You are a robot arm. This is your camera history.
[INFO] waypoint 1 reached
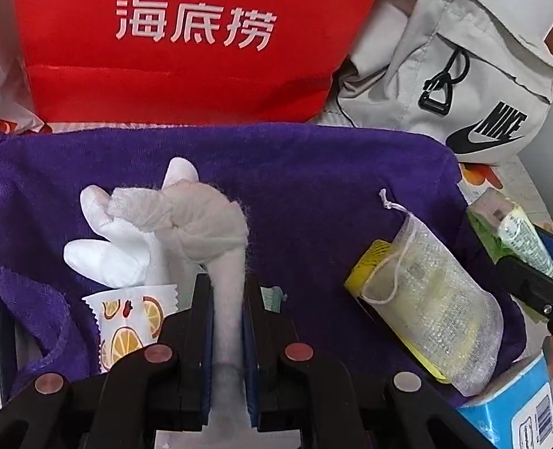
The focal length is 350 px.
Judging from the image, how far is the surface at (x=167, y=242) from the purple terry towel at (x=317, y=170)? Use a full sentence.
The distance of the surface at (x=167, y=242) from the purple terry towel at (x=317, y=170) is about 6.4 inches.
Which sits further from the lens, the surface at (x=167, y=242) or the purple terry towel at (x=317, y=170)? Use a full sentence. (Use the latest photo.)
Depth comparison of the purple terry towel at (x=317, y=170) and the surface at (x=167, y=242): the farther is the purple terry towel at (x=317, y=170).
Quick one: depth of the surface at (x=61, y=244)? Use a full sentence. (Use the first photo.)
The distance from the camera to the surface at (x=61, y=244) is 6.6 inches.
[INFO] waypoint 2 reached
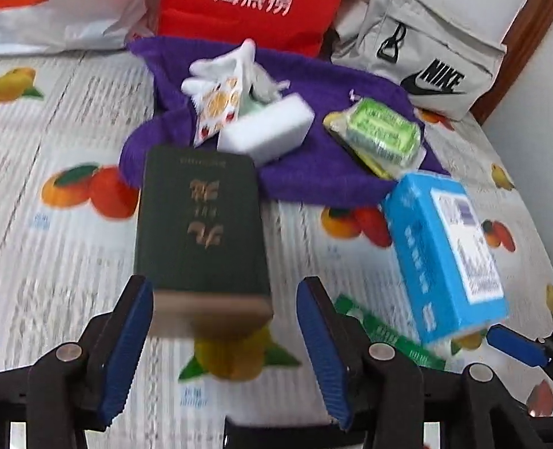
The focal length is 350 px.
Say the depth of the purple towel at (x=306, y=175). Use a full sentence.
The distance from the camera to the purple towel at (x=306, y=175) is 11.8 inches.
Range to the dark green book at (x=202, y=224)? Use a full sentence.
The dark green book at (x=202, y=224) sits 8.2 inches from the camera.
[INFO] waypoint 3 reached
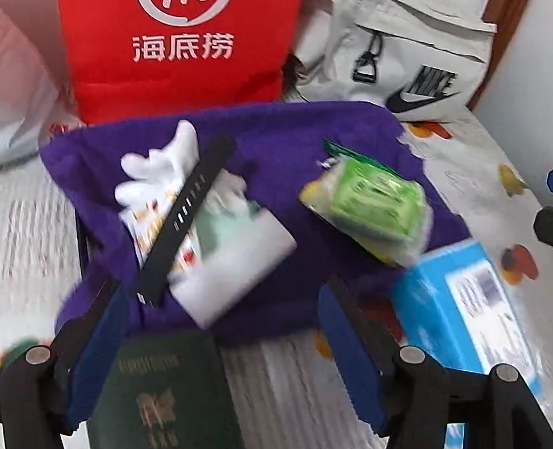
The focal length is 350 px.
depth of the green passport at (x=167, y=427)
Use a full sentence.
In camera coordinates, the green passport at (x=167, y=427) has a depth of 5.9 inches.
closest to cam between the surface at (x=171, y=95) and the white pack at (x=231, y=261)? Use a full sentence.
The surface at (x=171, y=95) and the white pack at (x=231, y=261) differ in depth, and the closer of them is the white pack at (x=231, y=261).
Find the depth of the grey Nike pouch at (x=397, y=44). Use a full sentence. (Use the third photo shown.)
As far as I can tell, the grey Nike pouch at (x=397, y=44) is 14.3 inches from the camera.
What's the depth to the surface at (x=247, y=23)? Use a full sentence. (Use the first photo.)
The estimated depth of the surface at (x=247, y=23) from the camera is 7.4 inches.
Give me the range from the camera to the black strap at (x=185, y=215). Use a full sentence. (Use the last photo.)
The photo places the black strap at (x=185, y=215) at a depth of 9.1 inches.
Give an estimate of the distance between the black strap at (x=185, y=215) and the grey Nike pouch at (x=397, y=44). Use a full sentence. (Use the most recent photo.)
The real-world distance between the black strap at (x=185, y=215) and the grey Nike pouch at (x=397, y=44) is approximately 12.6 inches.
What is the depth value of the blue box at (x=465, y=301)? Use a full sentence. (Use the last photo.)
The z-distance from the camera to the blue box at (x=465, y=301) is 9.5 inches.
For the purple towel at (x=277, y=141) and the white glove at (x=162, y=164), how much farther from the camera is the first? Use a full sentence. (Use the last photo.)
The additional distance from the camera to the purple towel at (x=277, y=141), beyond the white glove at (x=162, y=164), is 5.0 inches.
